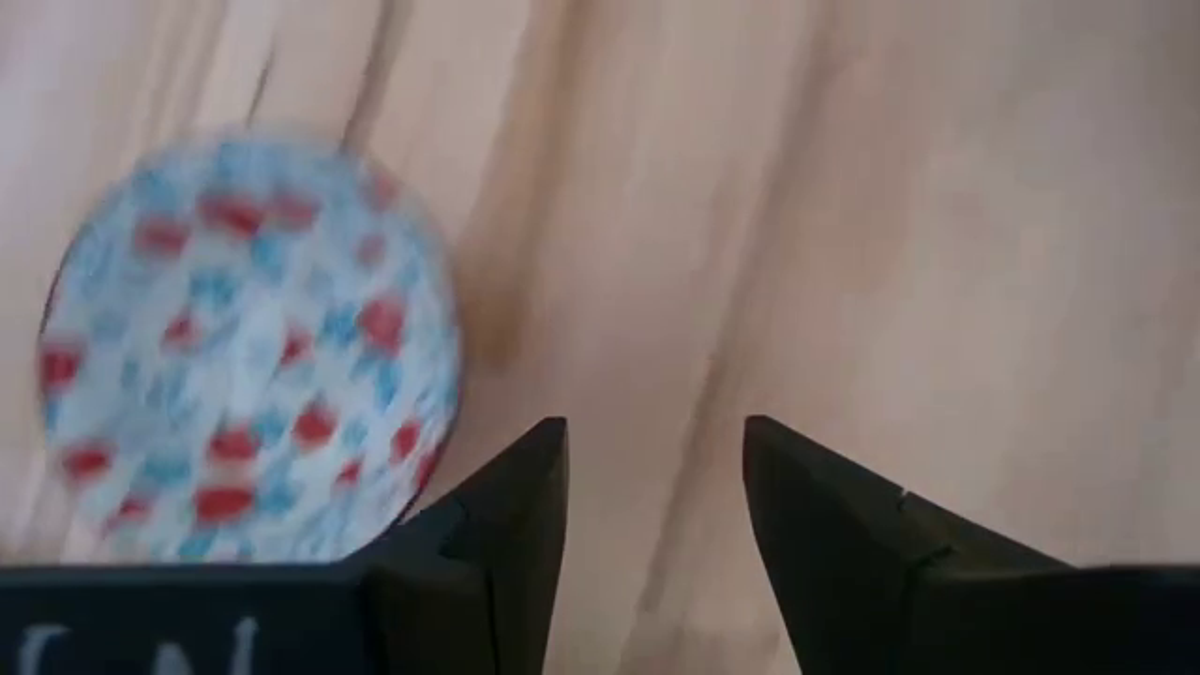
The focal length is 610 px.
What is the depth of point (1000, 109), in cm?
19.5
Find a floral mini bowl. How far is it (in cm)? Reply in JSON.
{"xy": [252, 364], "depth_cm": 18.7}
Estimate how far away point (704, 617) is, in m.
0.20
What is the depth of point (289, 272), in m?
0.17
